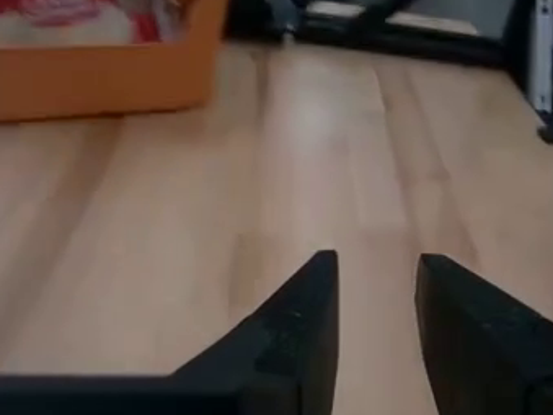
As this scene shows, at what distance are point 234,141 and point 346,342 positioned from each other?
0.233 m

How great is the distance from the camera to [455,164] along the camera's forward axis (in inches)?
19.65

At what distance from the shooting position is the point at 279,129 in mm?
517

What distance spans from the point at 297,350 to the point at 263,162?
0.409m

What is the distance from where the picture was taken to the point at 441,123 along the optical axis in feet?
1.849

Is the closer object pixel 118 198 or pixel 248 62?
pixel 118 198

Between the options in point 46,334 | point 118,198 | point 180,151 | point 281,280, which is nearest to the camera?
point 46,334

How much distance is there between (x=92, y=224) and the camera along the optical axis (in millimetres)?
390

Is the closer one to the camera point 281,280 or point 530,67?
point 281,280

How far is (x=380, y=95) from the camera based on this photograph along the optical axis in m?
0.602

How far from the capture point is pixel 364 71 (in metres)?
0.647

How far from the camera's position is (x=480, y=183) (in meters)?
0.477

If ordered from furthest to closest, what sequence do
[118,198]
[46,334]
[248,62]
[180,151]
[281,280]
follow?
[248,62] → [180,151] → [118,198] → [281,280] → [46,334]

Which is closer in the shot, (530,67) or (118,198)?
(118,198)

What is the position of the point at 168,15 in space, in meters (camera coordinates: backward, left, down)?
(-0.507, 0.101, -0.182)

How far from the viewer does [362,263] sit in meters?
0.383

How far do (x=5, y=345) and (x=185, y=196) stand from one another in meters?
0.161

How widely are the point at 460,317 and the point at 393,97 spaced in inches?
21.92

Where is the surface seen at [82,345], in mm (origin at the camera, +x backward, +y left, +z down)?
(-312, 108, 77)

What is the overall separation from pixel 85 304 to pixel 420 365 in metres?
0.206

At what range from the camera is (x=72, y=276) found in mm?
351

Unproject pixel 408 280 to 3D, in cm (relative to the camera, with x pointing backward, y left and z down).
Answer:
(-37.3, -9.5, 5.2)

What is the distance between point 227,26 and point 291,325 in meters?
0.656
